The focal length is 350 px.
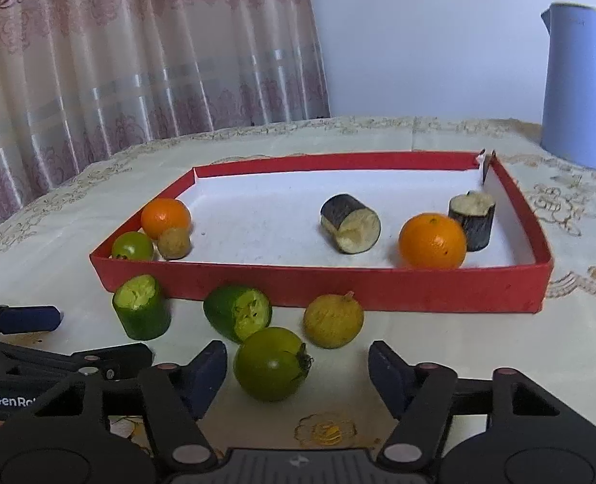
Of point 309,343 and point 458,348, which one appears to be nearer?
point 458,348

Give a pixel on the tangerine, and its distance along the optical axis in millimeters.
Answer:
(432, 240), 201 millimeters

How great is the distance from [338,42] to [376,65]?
18.1 cm

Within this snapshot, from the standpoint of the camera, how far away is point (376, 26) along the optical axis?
1061mm

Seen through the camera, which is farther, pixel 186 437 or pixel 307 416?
pixel 307 416

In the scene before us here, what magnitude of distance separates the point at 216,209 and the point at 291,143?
235 mm

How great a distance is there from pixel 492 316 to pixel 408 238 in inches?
2.72

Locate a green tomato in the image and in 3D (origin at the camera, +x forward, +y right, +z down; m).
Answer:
[133, 246], at (0.258, -0.127, 0.002)

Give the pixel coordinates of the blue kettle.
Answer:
(590,86)

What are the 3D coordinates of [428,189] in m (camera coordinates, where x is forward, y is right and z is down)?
(0.323, 0.123, -0.050)

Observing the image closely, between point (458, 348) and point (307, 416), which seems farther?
point (458, 348)

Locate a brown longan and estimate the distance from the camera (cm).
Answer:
[174,243], 27.0 cm

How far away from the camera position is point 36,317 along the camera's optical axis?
20.9cm

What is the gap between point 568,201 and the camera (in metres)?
0.276

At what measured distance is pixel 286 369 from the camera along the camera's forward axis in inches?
5.77

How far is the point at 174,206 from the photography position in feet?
0.985

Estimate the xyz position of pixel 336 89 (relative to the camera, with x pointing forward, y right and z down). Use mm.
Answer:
(1305, 147, -594)

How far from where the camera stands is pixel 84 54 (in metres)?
0.765

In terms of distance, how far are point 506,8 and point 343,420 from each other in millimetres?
1138

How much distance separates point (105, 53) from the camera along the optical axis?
80.3 centimetres

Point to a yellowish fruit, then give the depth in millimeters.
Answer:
(332, 321), 172 millimeters

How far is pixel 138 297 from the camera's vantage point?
19.6 cm
